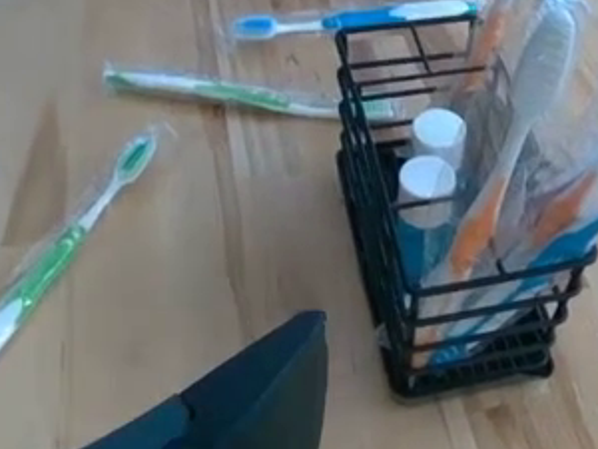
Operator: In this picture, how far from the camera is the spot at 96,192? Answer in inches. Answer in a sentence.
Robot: In this image, the depth of the spot at 96,192 is roughly 15.2 inches.
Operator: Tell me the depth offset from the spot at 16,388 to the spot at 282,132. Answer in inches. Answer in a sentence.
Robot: The depth of the spot at 282,132 exceeds that of the spot at 16,388 by 3.4 inches.
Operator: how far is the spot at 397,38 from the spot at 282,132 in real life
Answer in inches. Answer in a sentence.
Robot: From the spot at 282,132 to the spot at 397,38 it is 4.8 inches.
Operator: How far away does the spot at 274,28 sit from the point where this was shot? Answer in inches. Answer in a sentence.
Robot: From where the picture was taken, the spot at 274,28 is about 18.4 inches away.
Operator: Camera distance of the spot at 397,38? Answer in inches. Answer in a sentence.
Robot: In this image, the depth of the spot at 397,38 is roughly 18.1 inches.
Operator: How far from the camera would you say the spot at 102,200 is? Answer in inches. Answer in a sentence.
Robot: The distance between the lens and the spot at 102,200 is 15.1 inches.
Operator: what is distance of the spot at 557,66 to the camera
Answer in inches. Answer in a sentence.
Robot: In this image, the depth of the spot at 557,66 is roughly 6.4 inches.
